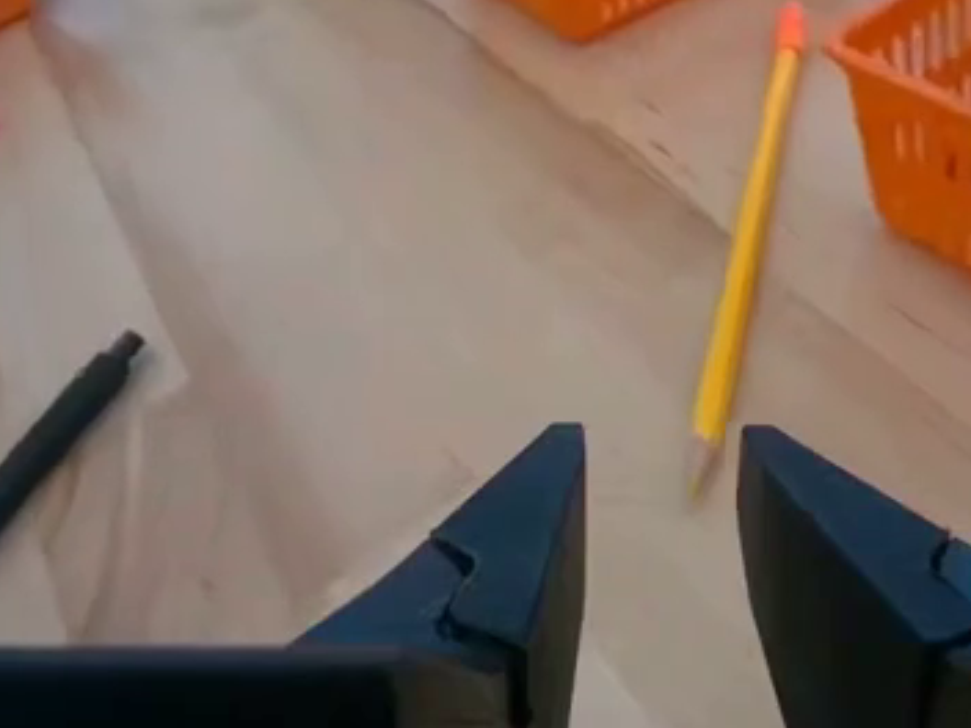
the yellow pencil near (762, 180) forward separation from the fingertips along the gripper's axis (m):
0.15
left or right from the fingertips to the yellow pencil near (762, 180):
right
